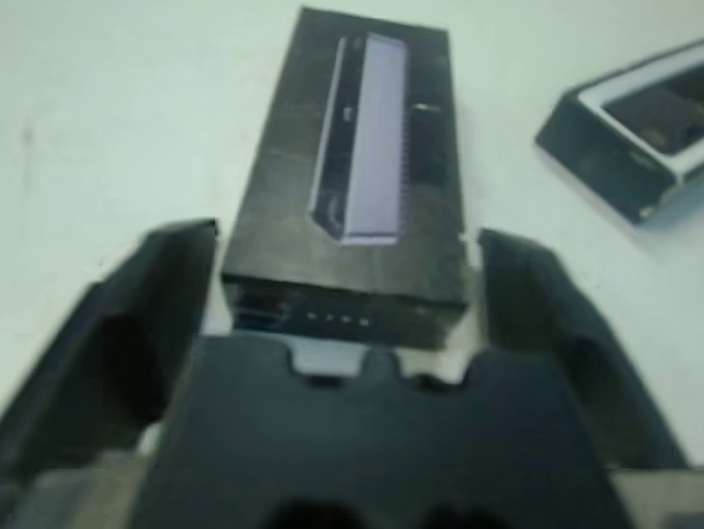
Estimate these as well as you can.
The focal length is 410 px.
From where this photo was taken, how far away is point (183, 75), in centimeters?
15.7
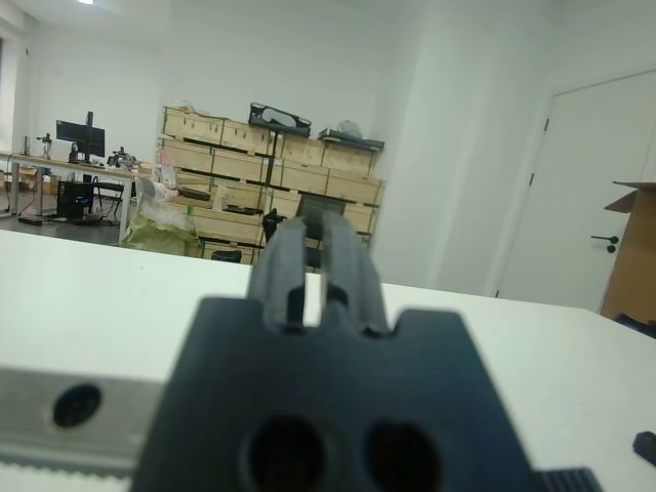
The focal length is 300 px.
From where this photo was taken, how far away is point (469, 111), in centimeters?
247.3
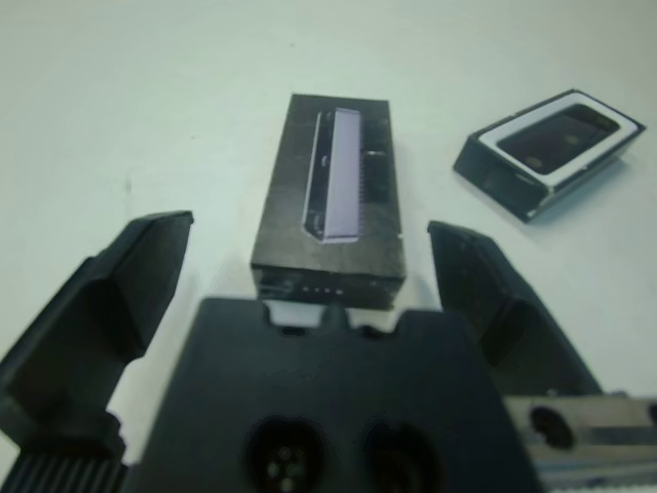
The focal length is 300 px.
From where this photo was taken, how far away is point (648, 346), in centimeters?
11.3
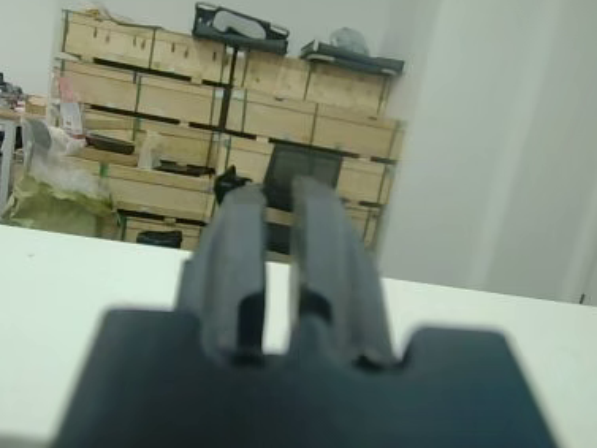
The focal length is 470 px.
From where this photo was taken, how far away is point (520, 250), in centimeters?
269.1
